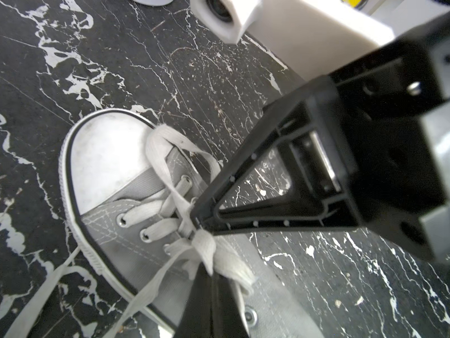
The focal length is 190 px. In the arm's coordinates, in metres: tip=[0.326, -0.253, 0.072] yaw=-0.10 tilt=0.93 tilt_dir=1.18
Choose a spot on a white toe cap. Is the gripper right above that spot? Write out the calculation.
White toe cap: at (106, 157)
Where the gripper would land: (184, 264)
Error right in the picture ≈ -0.061 m
Error up in the picture ≈ 0.058 m
Picture right, in the arm's axes = (cos(yaw), sin(yaw)) = (cos(-0.10), sin(-0.10)) = (0.995, -0.100)
Picture up, in the arm's axes = (-sin(yaw), cos(yaw)) = (0.100, 0.995)
Move = error right * picture right + error up * picture up = -0.061 * (0.995, -0.100) + 0.058 * (0.100, 0.995) = (-0.055, 0.064) m
Target = tip + move = (0.326, -0.253) + (-0.055, 0.064) = (0.271, -0.189) m
Length of the move = sqrt((-0.055)^2 + 0.064^2) = 0.084 m
Lined up (within 0.02 m)? 0.084 >= 0.02, so no
